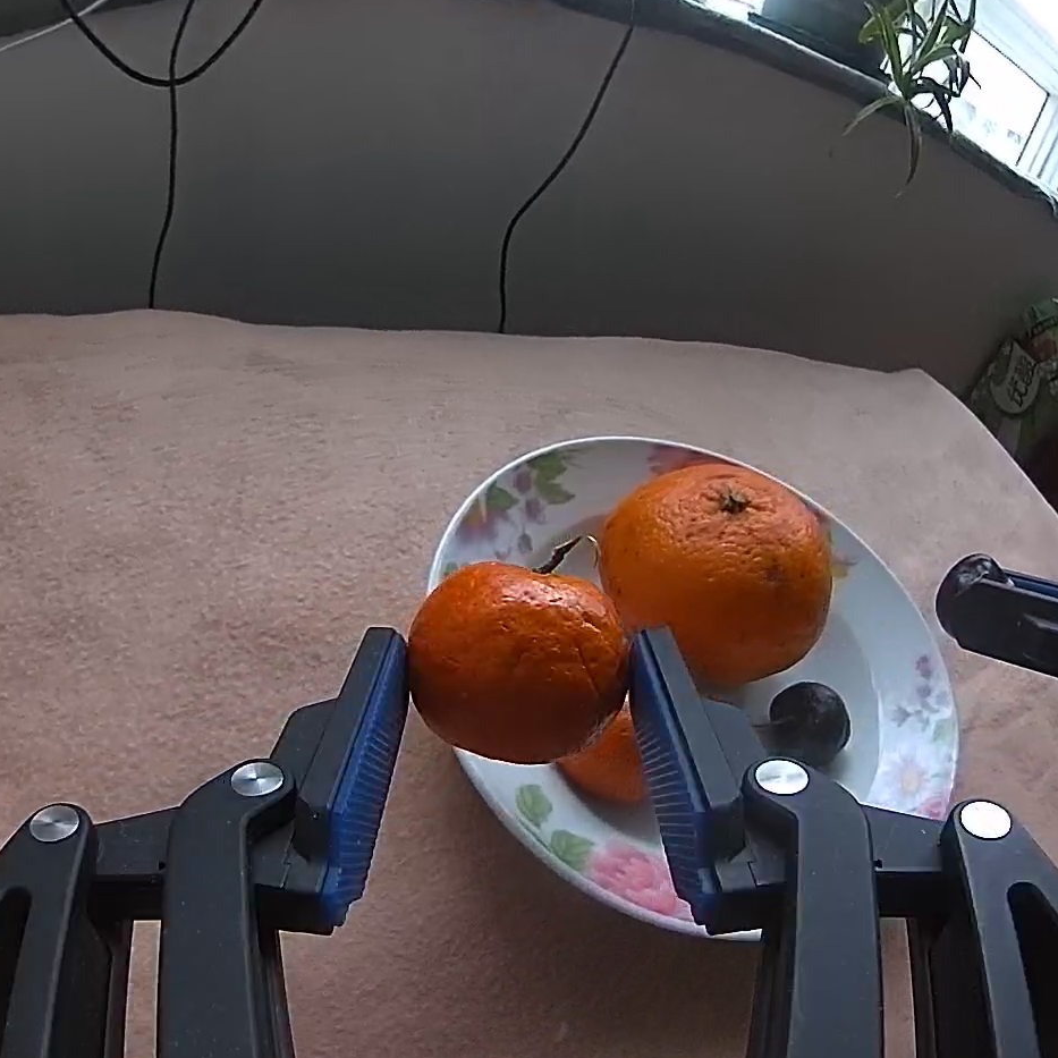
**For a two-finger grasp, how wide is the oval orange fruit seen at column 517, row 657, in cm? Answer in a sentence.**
The real width of the oval orange fruit seen at column 517, row 657 is roughly 3.7 centimeters.

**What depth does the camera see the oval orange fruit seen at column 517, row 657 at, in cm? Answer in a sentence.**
The camera sees the oval orange fruit seen at column 517, row 657 at a depth of 10.7 centimeters.

